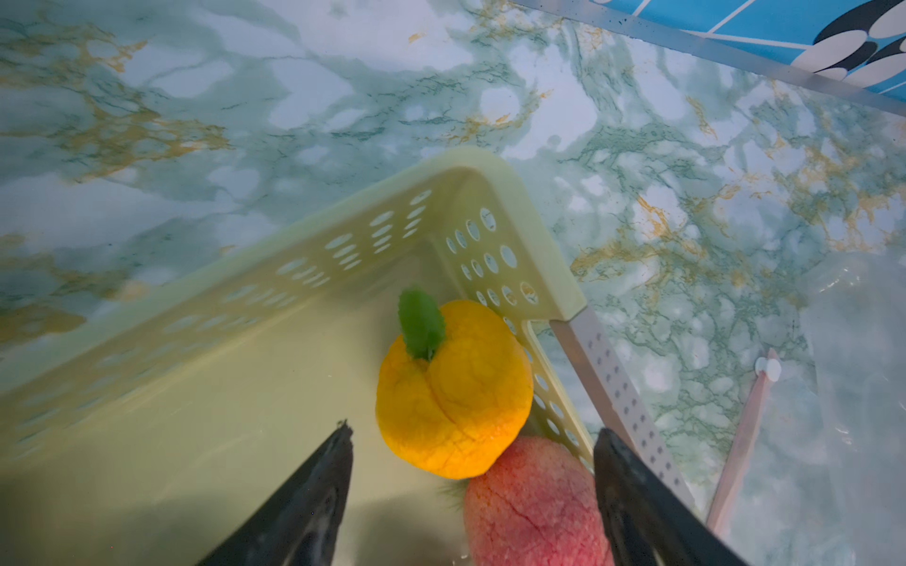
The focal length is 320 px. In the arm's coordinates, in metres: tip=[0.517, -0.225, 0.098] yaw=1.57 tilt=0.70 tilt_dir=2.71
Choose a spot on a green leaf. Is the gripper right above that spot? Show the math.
Green leaf: at (423, 325)
Spot straight below the gripper: (446, 422)
Offset right in the image ~ -0.009 m
Offset up in the image ~ 0.033 m
Image right, in the arm's axes = (cos(yaw), sin(yaw)) = (cos(1.57), sin(1.57)) = (0.001, 1.000)
Image up, in the arm's axes = (-sin(yaw), cos(yaw)) = (-1.000, 0.001)
Move = offset right * image right + offset up * image up = -0.009 * (0.001, 1.000) + 0.033 * (-1.000, 0.001) = (-0.033, -0.009) m
Goal = tip + move = (0.517, -0.225) + (-0.033, -0.009) = (0.484, -0.234) m
Distance to move = sqrt((-0.033)**2 + (-0.009)**2) = 0.034 m
Lined up (within 0.02 m)? 0.034 >= 0.02, so no
